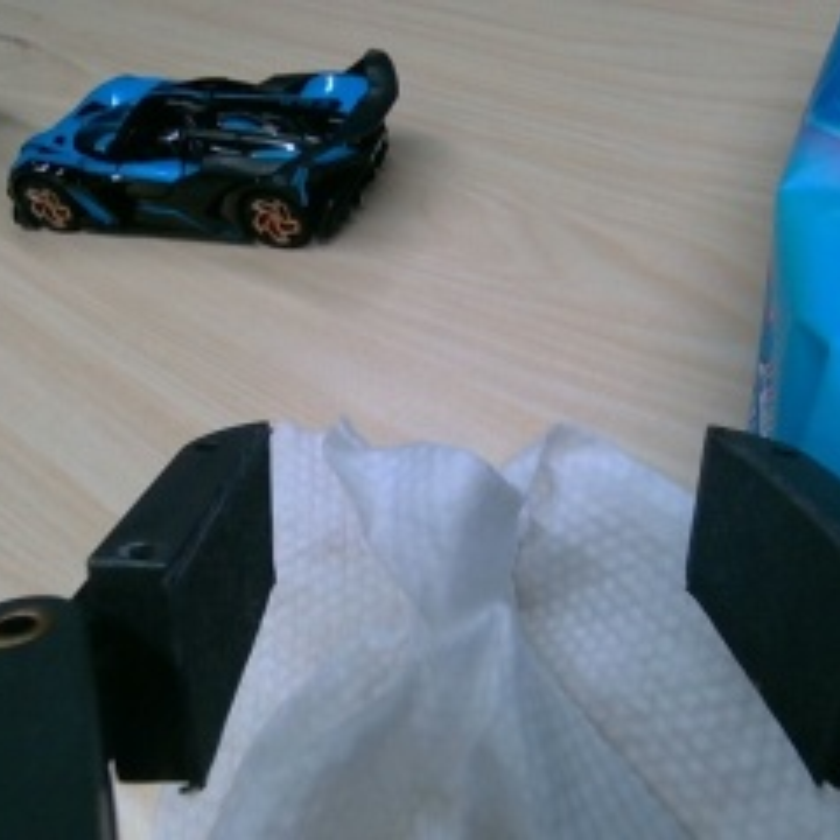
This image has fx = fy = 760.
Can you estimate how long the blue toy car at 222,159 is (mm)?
133 millimeters
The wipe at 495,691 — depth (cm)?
13.5 centimeters
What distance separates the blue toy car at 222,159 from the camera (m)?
0.238 meters
